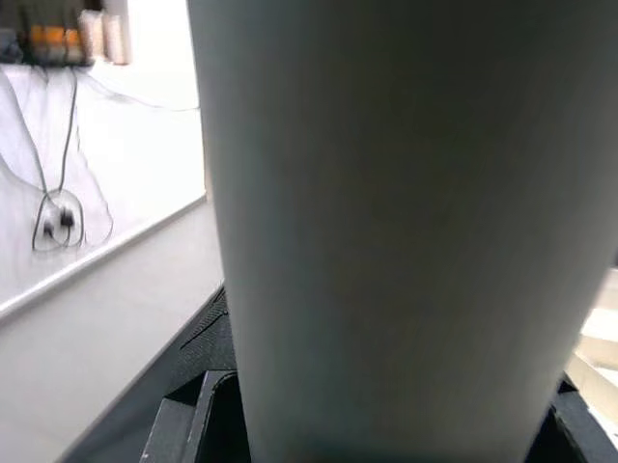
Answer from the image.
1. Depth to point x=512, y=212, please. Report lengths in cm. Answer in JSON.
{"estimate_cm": 4.2}
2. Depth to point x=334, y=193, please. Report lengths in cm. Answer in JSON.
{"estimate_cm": 4.4}
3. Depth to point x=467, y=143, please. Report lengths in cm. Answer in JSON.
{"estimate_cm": 4.0}
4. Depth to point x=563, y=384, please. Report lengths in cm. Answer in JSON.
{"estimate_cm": 6.6}
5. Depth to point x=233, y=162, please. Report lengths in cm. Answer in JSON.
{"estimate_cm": 4.9}
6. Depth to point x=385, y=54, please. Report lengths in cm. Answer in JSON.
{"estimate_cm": 3.8}
